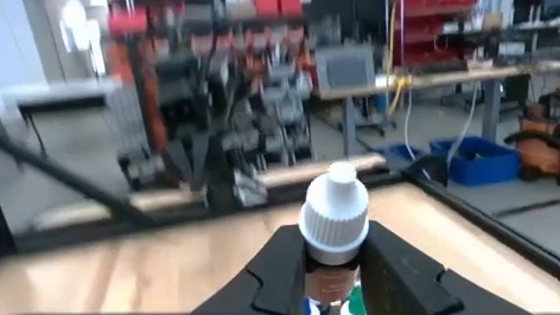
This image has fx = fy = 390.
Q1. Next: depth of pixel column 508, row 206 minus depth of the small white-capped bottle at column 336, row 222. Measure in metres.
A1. 2.17 meters

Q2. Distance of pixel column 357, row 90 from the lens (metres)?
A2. 2.23 meters

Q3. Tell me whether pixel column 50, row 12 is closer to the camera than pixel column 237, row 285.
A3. no

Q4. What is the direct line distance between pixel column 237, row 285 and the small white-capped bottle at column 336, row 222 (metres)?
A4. 0.03 meters

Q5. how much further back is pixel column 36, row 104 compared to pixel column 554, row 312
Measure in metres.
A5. 3.68 meters

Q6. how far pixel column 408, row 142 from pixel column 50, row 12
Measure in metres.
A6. 3.93 meters

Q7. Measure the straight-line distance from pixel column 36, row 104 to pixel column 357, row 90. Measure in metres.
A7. 3.50 meters

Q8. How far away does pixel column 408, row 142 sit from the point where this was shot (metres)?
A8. 3.20 meters

